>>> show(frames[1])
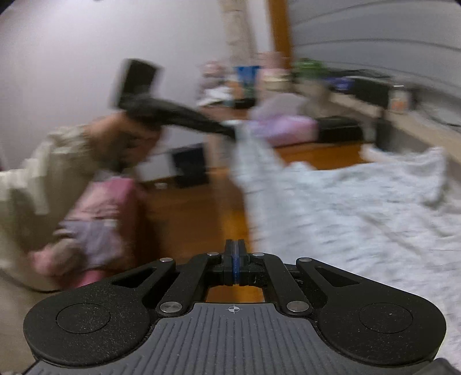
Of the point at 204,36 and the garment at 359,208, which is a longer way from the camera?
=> point at 204,36
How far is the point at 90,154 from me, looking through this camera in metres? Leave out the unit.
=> 0.286
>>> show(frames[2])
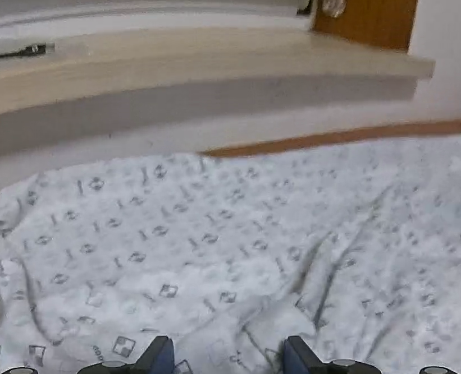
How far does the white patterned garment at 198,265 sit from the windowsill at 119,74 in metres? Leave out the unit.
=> 0.150
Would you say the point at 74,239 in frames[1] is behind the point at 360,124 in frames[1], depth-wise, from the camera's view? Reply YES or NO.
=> YES
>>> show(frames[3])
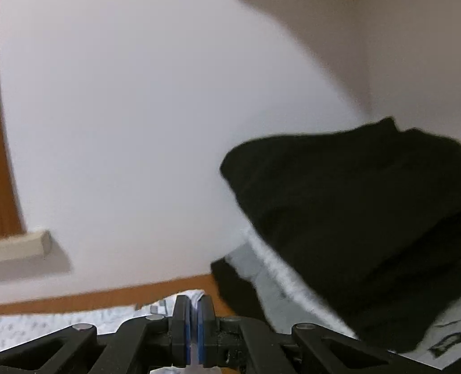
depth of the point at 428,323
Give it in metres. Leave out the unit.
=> 0.234
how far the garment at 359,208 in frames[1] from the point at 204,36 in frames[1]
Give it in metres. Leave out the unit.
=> 1.677
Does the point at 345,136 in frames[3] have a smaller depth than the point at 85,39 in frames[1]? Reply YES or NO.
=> YES
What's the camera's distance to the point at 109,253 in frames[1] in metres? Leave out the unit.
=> 0.732
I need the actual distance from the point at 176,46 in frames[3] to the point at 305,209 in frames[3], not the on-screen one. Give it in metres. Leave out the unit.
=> 0.297
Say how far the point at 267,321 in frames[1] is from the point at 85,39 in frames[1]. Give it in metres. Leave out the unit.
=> 2.197
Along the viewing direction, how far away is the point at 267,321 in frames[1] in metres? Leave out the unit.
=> 0.050
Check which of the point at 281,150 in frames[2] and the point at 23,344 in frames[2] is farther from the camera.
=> point at 281,150 in frames[2]
